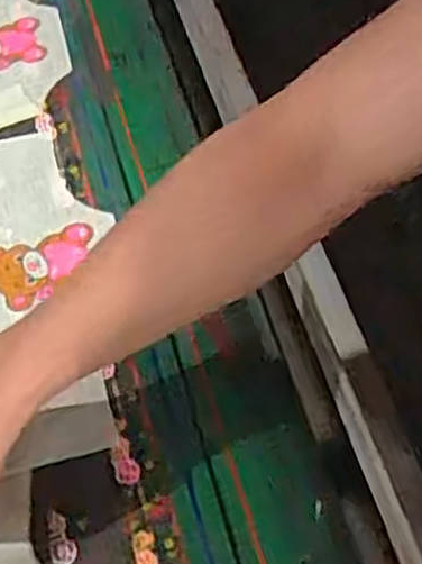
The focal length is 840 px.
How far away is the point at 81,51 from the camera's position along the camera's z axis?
29.98 inches

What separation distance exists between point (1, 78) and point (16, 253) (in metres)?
0.186

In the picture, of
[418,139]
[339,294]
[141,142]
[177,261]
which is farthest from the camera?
[141,142]

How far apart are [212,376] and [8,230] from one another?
0.201 metres

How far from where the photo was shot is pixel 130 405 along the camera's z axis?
0.588 metres

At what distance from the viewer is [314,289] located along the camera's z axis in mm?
623

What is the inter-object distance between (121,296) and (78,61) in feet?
1.196

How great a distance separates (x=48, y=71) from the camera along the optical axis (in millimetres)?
743

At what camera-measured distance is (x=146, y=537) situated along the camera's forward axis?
0.546 meters

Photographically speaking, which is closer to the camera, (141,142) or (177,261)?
(177,261)

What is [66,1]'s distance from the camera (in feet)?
2.625

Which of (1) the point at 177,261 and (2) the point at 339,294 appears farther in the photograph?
(2) the point at 339,294

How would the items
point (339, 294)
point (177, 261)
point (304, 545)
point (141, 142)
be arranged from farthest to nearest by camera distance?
point (141, 142) → point (339, 294) → point (304, 545) → point (177, 261)

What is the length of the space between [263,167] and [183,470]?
0.736 feet

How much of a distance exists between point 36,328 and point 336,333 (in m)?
0.240

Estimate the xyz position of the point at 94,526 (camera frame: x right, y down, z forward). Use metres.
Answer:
(-0.075, 0.155, 0.547)

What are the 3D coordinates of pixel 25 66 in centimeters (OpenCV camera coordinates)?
(-16.9, -19.5, 74.3)

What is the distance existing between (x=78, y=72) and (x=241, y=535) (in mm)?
426

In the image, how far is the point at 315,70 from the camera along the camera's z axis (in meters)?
0.452

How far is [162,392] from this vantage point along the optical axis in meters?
0.594

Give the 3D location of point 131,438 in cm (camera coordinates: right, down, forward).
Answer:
(-5.4, 10.5, 57.6)

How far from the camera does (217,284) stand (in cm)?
48.0
